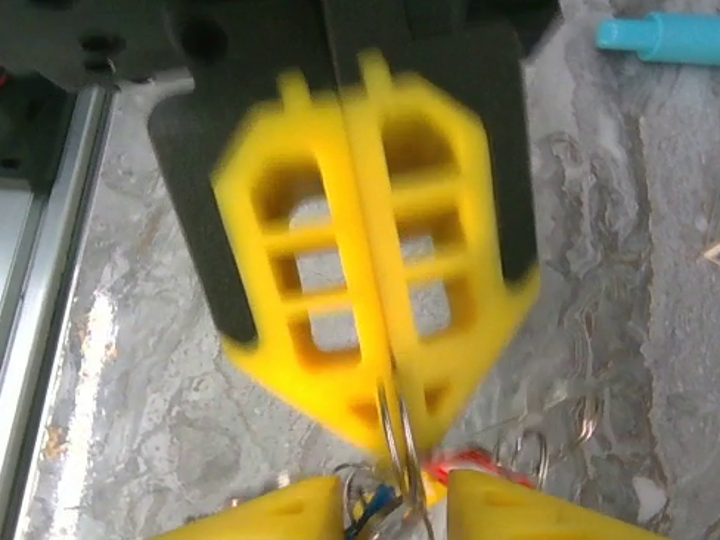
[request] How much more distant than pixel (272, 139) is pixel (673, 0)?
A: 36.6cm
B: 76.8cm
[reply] A
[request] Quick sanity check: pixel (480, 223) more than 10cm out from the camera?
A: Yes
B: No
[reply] B
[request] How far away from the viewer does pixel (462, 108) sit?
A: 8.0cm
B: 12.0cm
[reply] A
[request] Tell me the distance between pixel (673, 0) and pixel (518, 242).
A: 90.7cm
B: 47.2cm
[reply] B
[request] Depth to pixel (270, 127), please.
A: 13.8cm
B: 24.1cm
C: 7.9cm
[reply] C
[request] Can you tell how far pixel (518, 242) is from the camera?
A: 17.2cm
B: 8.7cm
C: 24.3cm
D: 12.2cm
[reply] B
